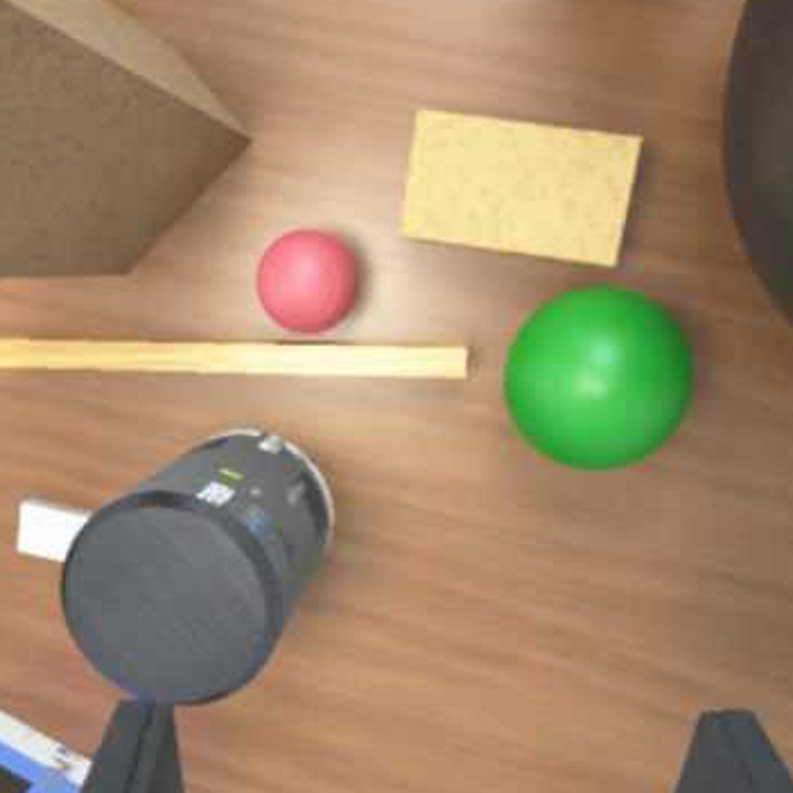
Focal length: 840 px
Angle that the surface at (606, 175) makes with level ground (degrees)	0°
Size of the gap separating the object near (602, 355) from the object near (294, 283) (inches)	2.4 inches
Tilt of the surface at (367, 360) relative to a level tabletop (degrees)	1°
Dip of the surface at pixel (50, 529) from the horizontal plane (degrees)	0°
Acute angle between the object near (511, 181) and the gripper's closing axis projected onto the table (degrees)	7°
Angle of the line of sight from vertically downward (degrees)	10°
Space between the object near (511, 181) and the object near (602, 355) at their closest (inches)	0.3 inches
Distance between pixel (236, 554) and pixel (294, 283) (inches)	4.2 inches
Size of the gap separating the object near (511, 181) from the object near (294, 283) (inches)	0.8 inches
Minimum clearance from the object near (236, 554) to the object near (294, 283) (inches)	1.8 inches
